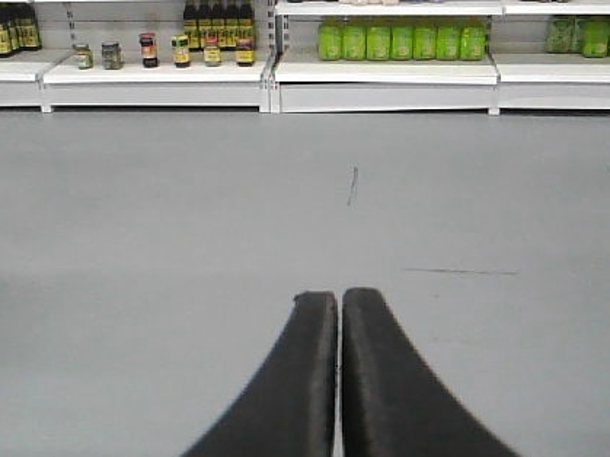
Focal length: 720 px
Depth-wise, of the surface at 526,355 and the surface at 543,29, the nearer is the surface at 526,355.
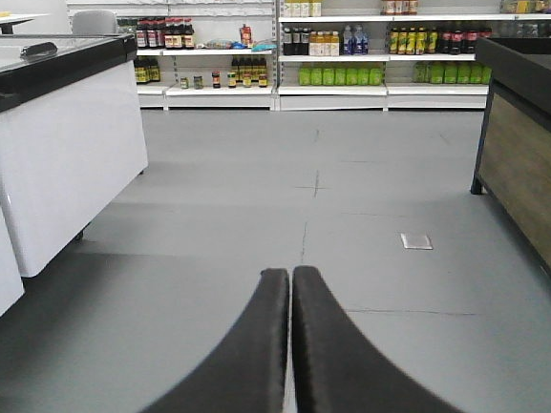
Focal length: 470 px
Depth-wise, of the surface at 301,154 and the surface at 529,272, the nearer is the surface at 529,272.
